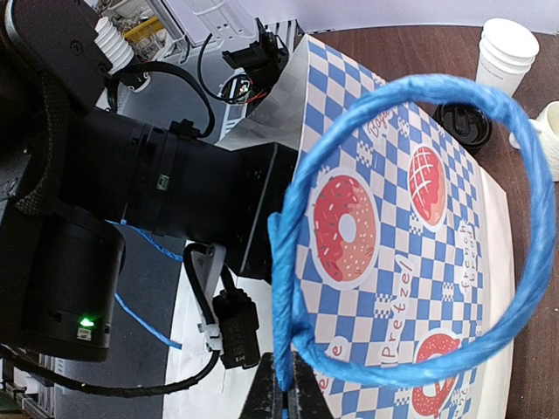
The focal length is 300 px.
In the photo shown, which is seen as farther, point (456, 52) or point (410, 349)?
point (456, 52)

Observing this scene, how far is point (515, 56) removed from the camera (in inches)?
11.00

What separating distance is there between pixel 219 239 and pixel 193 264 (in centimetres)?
2.4

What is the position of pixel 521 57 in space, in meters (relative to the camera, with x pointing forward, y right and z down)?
(0.275, 0.323, -0.204)

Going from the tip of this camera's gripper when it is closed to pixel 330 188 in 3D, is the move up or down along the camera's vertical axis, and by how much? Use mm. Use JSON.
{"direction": "up", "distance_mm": 62}

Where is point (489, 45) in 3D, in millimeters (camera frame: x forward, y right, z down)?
(302, 288, -226)

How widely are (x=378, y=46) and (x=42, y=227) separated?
61.6 cm

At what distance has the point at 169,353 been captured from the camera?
40.2 centimetres

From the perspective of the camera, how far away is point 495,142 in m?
0.39

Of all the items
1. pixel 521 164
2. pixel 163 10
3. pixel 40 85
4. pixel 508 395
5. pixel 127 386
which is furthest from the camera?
pixel 163 10

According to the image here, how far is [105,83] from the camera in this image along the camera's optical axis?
96 mm

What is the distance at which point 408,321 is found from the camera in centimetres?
14.4

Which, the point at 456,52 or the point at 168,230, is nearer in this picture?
the point at 168,230

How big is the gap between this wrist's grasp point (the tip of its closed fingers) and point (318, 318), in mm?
22

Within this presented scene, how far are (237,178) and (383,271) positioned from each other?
0.09m

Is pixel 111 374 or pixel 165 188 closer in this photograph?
pixel 165 188

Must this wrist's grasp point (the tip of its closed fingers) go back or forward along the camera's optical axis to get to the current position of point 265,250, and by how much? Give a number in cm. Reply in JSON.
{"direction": "forward", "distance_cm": 4.2}

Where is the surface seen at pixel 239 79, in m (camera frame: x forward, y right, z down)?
(0.580, -0.093, -0.268)

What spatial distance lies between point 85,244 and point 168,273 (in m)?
0.39

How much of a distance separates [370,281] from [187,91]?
0.63 m

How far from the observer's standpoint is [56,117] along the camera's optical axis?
0.257 ft

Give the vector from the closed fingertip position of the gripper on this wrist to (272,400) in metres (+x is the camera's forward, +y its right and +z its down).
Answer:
(-0.028, -0.004, -0.006)

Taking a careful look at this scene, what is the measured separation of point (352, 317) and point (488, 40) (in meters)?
0.42

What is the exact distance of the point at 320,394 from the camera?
6.6 cm

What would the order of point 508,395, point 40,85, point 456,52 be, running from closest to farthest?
point 40,85 → point 508,395 → point 456,52

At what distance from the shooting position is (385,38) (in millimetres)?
523

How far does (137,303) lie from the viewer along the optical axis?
0.45 metres
